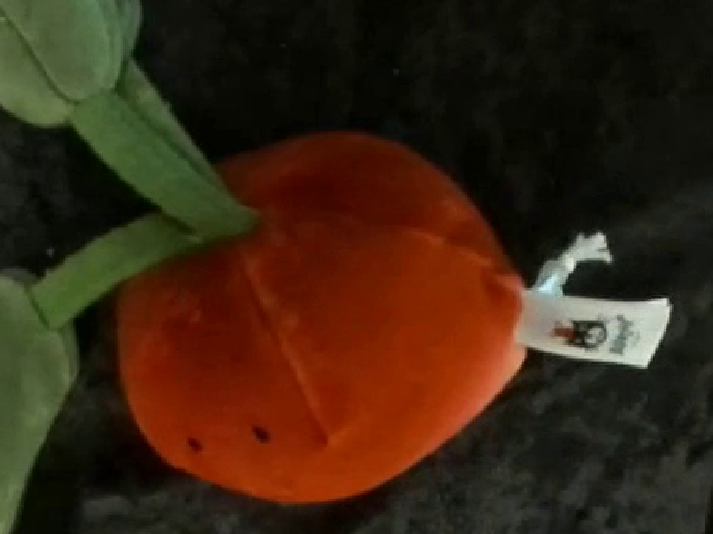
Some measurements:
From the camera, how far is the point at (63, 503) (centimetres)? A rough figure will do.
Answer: 14
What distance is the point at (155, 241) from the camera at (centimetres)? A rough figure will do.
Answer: 22
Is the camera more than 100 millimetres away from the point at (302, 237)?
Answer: yes
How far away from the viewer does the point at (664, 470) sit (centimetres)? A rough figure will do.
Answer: 31
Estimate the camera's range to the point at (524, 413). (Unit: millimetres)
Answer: 303
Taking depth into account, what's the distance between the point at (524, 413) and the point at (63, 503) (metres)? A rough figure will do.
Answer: 0.18
